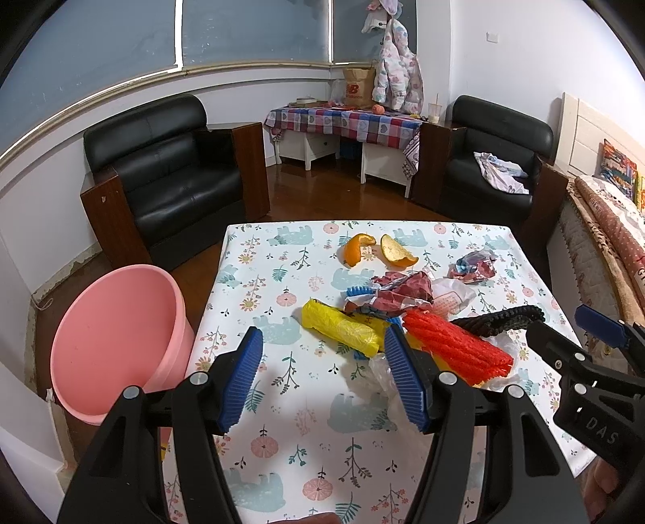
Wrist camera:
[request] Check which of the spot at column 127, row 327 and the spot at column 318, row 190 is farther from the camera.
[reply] spot at column 318, row 190
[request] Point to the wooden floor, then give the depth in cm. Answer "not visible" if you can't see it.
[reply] column 323, row 197, 157.4 centimetres
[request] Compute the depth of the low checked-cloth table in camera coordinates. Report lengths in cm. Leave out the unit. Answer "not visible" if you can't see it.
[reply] 148.1
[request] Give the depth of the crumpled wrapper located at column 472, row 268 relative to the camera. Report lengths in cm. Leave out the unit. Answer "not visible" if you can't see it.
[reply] 29.3
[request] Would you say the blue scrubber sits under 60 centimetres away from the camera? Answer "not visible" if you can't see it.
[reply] not visible
